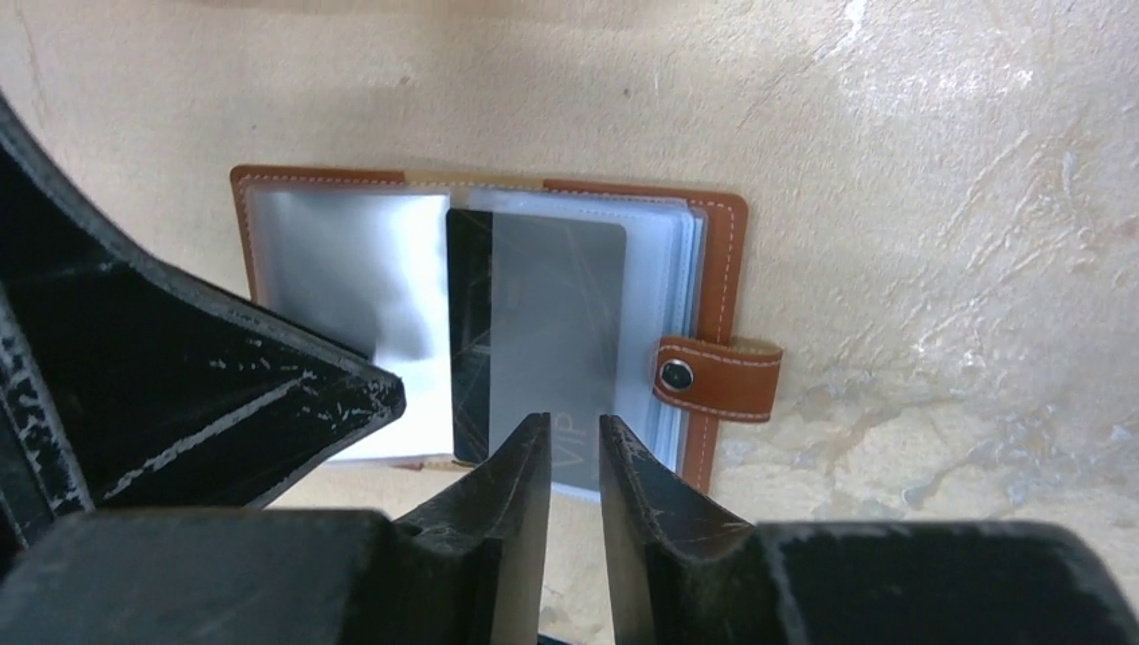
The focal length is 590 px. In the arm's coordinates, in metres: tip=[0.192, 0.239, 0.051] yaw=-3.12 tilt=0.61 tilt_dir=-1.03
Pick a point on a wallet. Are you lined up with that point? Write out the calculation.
Wallet: pixel (512, 238)
Spot straight below the gripper: (607, 389)
Offset right in the picture ≈ -0.028 m
Offset up in the picture ≈ 0.045 m
Picture right, in the arm's axes = (cos(yaw), sin(yaw)) = (cos(-3.12), sin(-3.12)) = (-1.000, -0.022)
Picture up, in the arm's axes = (-sin(yaw), cos(yaw)) = (0.022, -1.000)
Move = offset right × picture right + offset up × picture up = -0.028 × (-1.000, -0.022) + 0.045 × (0.022, -1.000) = (0.029, -0.044) m
Target = tip + move = (0.192, 0.239) + (0.029, -0.044) = (0.221, 0.195) m
Length of the move = √(0.029² + (-0.044)²) = 0.053 m
Lined up (within 0.02 m)? 0.053 ≥ 0.02, so no
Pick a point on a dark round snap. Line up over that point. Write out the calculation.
Dark round snap: pixel (677, 376)
Spot straight below the gripper: (607, 389)
Offset right in the picture ≈ 0.021 m
Offset up in the picture ≈ 0.008 m
Picture right, in the arm's axes = (cos(yaw), sin(yaw)) = (cos(-3.12), sin(-3.12)) = (-1.000, -0.022)
Picture up, in the arm's axes = (-sin(yaw), cos(yaw)) = (0.022, -1.000)
Move = offset right × picture right + offset up × picture up = 0.021 × (-1.000, -0.022) + 0.008 × (0.022, -1.000) = (-0.021, -0.008) m
Target = tip + move = (0.192, 0.239) + (-0.021, -0.008) = (0.171, 0.231) m
Length of the move = √((-0.021)² + (-0.008)²) = 0.022 m
Lined up before the move (within 0.02 m)? 0.022 ≥ 0.02, so no
